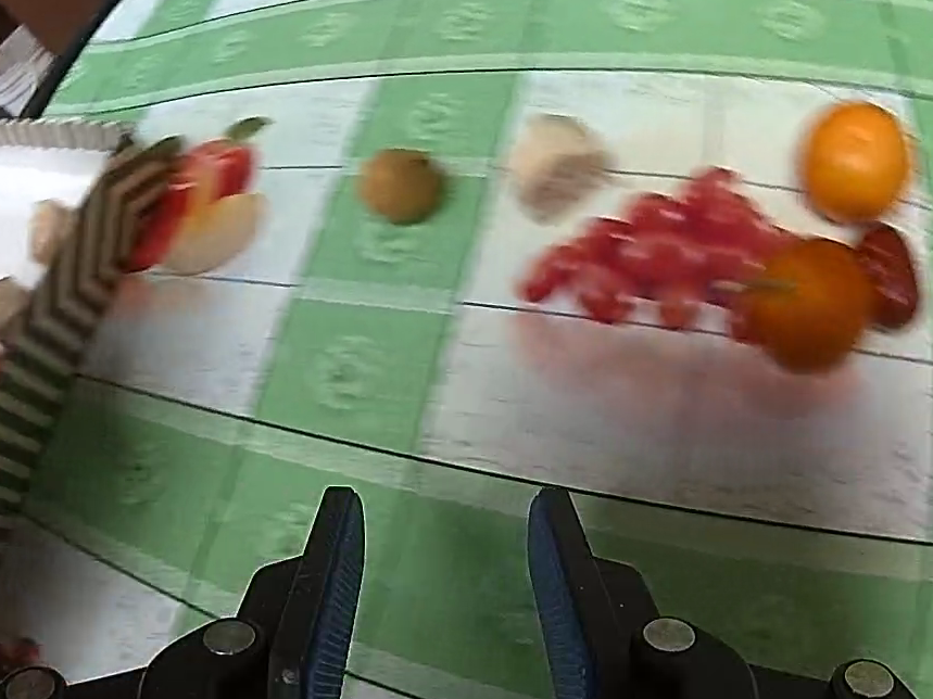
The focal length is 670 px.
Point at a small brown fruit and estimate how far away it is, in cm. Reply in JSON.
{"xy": [402, 183], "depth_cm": 19.9}
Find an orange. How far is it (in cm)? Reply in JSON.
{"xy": [854, 164], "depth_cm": 14.2}
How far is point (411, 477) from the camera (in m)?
0.18
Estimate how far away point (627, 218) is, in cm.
18.7
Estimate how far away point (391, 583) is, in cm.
16.7
